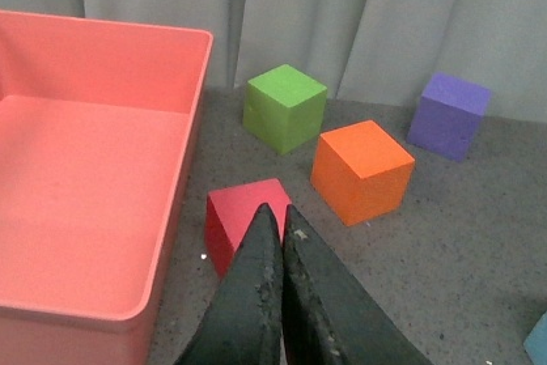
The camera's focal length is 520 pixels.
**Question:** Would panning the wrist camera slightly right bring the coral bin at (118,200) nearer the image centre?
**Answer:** no

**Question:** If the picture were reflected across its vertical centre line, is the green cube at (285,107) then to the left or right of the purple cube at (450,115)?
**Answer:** right

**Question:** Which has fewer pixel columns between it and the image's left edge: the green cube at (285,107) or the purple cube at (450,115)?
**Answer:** the green cube

